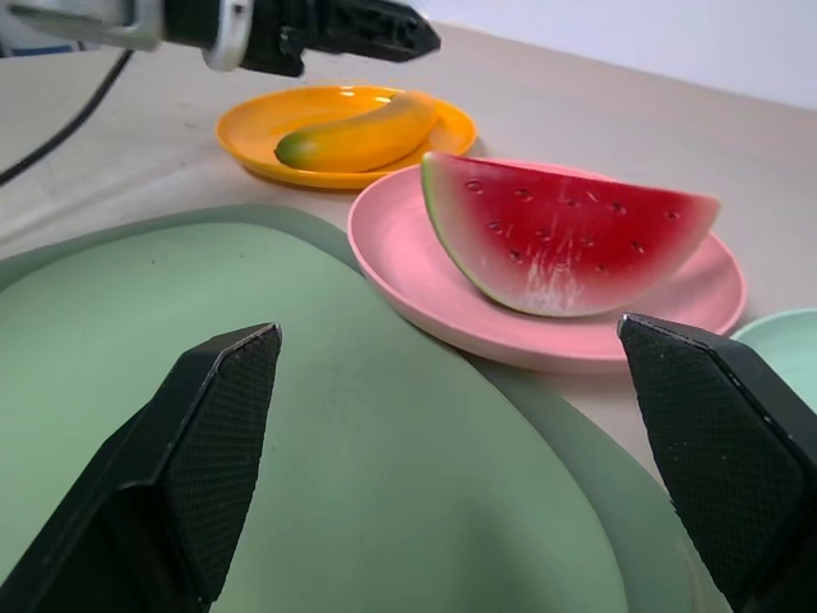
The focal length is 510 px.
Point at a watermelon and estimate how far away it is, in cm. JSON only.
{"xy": [552, 243], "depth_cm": 23.4}
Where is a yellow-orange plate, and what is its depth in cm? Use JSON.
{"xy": [250, 128], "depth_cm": 41.4}
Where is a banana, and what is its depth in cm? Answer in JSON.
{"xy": [367, 141], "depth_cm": 34.8}
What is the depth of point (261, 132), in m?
0.416
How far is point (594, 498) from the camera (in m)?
0.169
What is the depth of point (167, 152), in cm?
39.7
